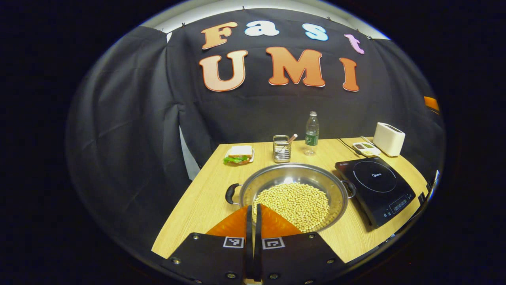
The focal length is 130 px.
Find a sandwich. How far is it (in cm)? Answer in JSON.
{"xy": [239, 154], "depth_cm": 54.7}
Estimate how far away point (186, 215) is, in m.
0.281
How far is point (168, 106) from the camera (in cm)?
63.4
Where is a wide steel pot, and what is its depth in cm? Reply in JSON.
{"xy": [278, 174], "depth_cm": 39.4}
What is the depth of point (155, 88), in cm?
52.1
